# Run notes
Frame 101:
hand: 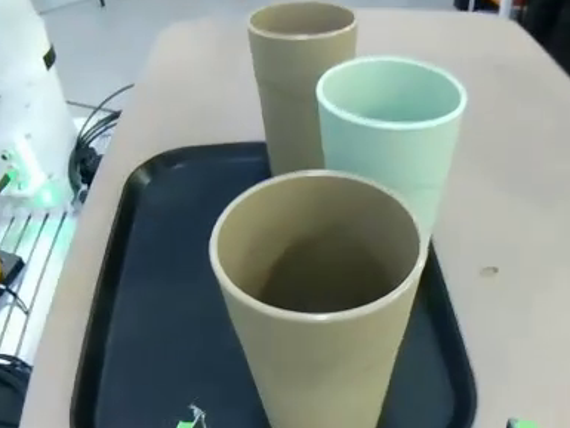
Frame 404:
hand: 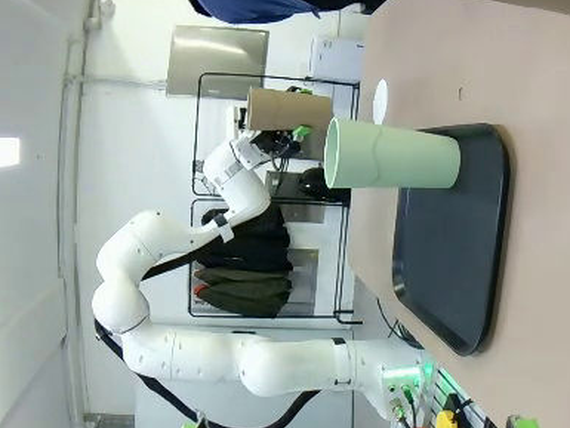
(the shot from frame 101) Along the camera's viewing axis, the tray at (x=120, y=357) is three hundred fifty-eight millimetres out.
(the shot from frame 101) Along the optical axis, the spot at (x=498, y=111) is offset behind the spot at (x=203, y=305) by one hundred ninety-one millimetres.
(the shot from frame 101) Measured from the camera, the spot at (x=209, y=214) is four hundred sixty-seven millimetres away.
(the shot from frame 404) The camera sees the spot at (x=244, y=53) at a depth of three thousand nine hundred ninety-two millimetres.
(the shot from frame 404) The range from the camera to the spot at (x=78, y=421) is four thousand twenty-five millimetres.
